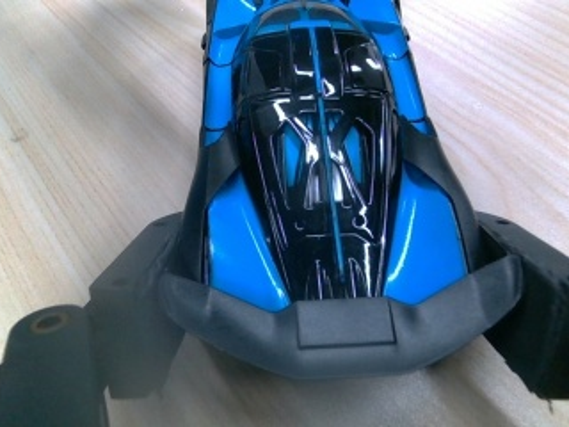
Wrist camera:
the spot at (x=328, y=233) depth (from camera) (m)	0.081
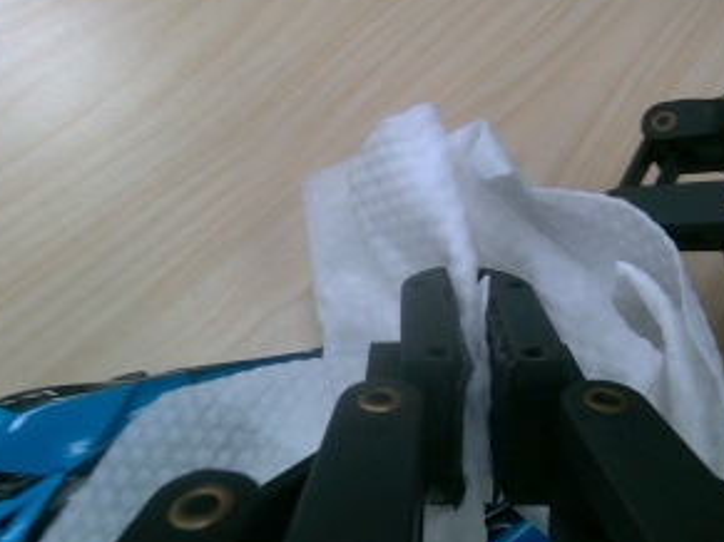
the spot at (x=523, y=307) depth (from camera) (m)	0.086
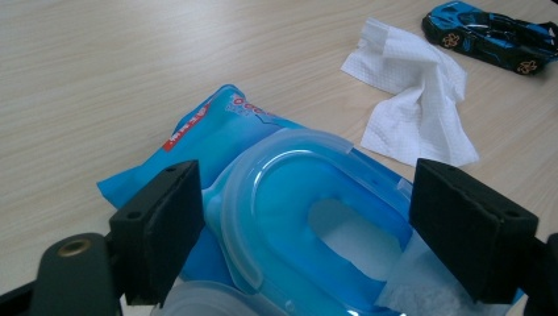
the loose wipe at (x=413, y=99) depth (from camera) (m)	0.259
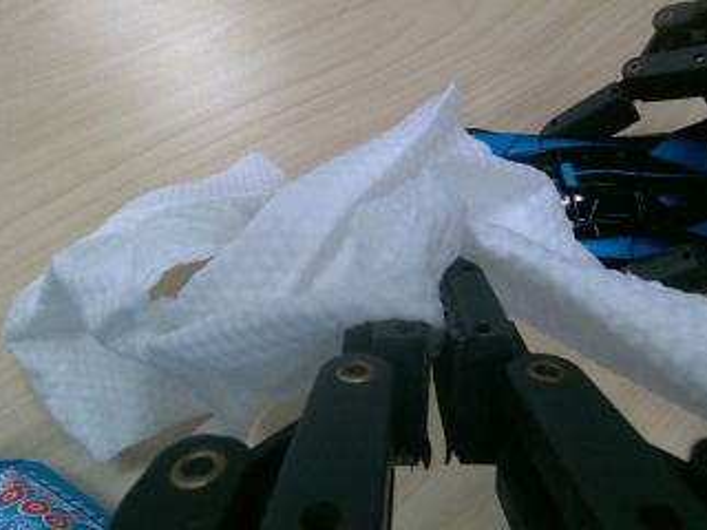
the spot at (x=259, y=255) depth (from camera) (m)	0.111
